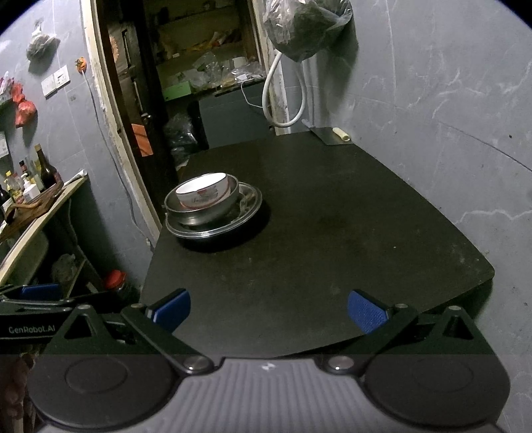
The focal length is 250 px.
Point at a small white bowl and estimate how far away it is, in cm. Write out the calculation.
Pixel: (202, 191)
Opposite edges: (179, 200), (228, 182)
Size in pixels = √((228 − 179)² + (200 − 182)²) = 52 px
True size ≈ 8.1 cm
Distance = focal length × true size ÷ size in pixels = 250 × 8.1 ÷ 52 = 38.9 cm
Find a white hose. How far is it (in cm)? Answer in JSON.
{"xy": [270, 121], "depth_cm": 87.3}
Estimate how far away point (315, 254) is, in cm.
32.7
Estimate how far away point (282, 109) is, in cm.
96.2
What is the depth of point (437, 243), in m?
0.298
